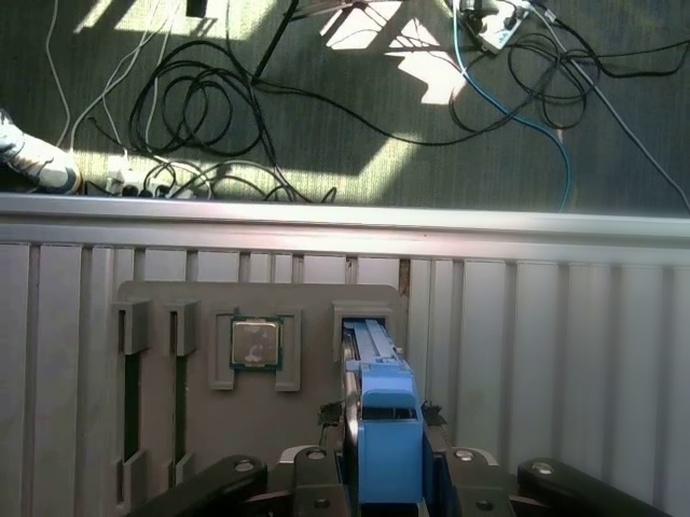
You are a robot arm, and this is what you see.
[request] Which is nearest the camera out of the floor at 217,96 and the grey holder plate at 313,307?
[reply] The grey holder plate
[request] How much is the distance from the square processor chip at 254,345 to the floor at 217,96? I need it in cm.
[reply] ~103.5 cm
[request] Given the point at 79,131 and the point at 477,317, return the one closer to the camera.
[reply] The point at 477,317
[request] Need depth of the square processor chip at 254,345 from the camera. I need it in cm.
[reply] ~29.7 cm
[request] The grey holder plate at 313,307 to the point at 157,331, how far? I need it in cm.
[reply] ~11.2 cm
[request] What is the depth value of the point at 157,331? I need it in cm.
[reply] ~30.3 cm
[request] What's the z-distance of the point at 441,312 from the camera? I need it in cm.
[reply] ~31.7 cm
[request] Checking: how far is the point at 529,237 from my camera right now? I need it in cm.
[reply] ~31.8 cm
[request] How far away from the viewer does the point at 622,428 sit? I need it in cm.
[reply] ~31.7 cm
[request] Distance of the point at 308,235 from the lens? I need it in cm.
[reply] ~31.8 cm
